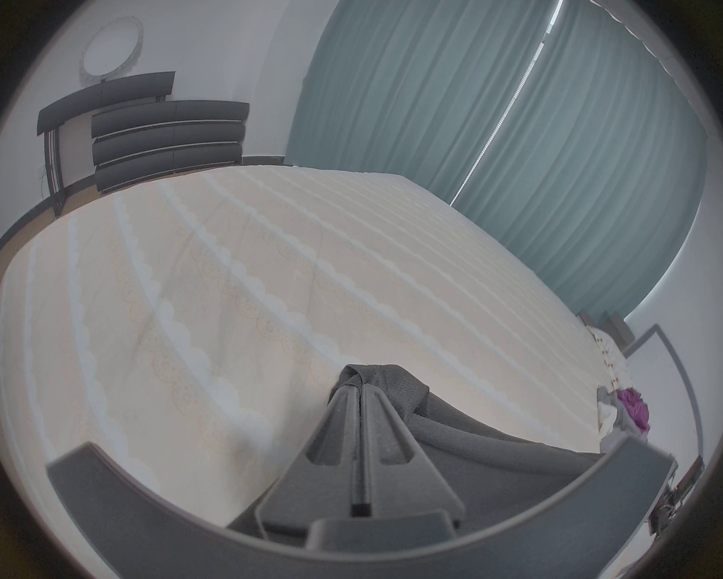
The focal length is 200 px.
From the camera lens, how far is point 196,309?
0.414ft

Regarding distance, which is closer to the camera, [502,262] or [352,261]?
[352,261]

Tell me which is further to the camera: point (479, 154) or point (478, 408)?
point (479, 154)

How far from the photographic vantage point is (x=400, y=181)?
88.0cm

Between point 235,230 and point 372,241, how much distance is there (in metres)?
0.196

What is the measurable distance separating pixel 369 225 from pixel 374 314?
0.204m

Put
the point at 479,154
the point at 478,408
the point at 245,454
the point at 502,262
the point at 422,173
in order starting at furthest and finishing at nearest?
the point at 422,173 > the point at 479,154 > the point at 502,262 > the point at 478,408 > the point at 245,454

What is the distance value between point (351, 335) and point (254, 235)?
6.41 inches

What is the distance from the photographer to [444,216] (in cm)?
68.3

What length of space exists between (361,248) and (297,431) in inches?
9.16

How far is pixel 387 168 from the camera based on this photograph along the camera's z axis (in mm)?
1337

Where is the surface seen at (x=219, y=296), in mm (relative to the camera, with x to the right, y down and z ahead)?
(-120, 6, 144)

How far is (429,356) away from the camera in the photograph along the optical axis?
0.188 metres

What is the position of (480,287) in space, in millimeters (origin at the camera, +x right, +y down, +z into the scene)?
(244, -4, 360)

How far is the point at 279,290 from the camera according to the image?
0.569 feet

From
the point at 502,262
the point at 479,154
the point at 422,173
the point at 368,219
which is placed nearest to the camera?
the point at 368,219

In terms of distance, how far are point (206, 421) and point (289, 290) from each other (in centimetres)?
12.6

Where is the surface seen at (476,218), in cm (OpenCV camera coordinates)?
(77.7, -47.9, 115.2)

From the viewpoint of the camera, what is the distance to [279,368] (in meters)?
0.127

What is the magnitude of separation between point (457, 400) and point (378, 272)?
0.567ft

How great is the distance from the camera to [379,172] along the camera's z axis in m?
1.389

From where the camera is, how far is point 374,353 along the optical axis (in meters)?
0.166

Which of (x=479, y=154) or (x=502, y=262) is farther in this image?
(x=479, y=154)
